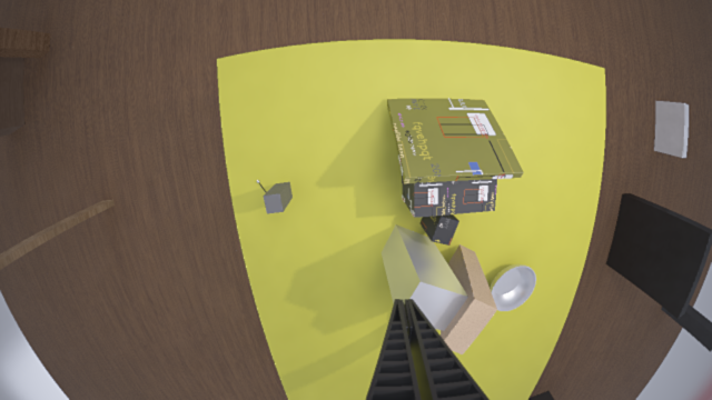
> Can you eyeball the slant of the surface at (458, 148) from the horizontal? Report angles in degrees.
51
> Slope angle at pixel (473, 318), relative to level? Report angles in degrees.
18
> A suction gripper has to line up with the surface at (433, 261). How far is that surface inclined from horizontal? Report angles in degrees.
90
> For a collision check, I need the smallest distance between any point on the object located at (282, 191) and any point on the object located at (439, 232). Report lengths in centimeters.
21
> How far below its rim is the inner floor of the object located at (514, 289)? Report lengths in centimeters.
3
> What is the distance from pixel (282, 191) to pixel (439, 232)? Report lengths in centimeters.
22
